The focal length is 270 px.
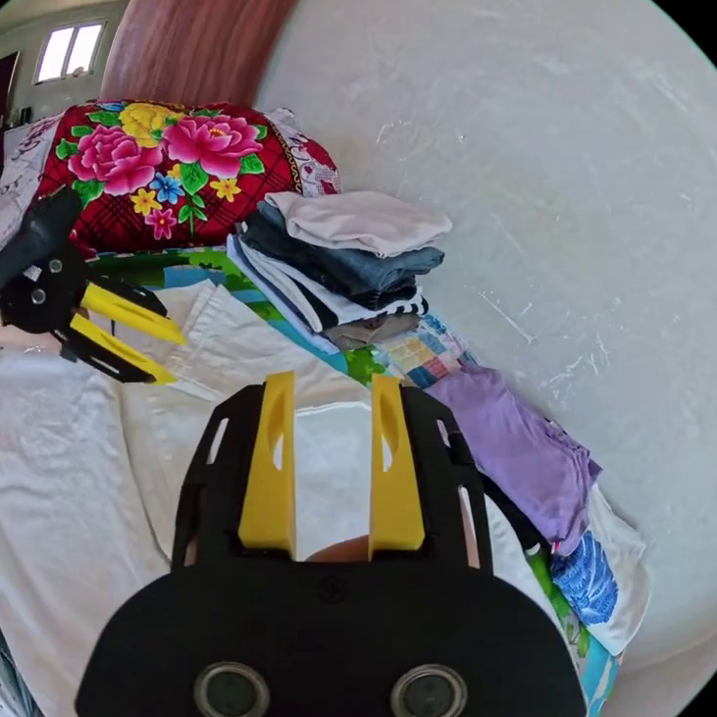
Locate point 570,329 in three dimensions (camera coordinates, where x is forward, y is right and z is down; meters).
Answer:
(0.531, 0.486, -0.074)

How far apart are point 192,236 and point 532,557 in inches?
36.57

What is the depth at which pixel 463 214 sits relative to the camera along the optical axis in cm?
62.4

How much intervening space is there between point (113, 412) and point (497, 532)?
20.15 inches

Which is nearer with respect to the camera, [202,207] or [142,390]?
[142,390]

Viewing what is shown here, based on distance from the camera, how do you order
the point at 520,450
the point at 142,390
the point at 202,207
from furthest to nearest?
1. the point at 202,207
2. the point at 520,450
3. the point at 142,390

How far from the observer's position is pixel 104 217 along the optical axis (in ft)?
1.161

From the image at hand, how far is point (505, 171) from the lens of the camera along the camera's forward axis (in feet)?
1.711

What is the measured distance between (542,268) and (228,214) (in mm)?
732

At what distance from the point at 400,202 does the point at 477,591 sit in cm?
71.4

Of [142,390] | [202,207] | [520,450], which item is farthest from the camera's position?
[202,207]

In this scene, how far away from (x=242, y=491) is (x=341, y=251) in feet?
1.413

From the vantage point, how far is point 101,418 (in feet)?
0.705

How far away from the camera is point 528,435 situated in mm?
460

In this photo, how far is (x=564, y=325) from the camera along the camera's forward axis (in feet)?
1.768

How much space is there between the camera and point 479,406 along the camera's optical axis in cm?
47.6

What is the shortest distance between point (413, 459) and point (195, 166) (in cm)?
75.7

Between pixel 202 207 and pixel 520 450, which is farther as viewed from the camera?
pixel 202 207

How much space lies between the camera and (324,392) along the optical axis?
1.293 ft

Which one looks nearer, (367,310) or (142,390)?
(142,390)

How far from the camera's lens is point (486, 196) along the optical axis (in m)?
0.574

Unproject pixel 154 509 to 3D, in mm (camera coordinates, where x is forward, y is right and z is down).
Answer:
(189, -191, 141)

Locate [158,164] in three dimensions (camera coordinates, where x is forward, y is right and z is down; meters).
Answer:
(0.438, -0.441, -0.460)
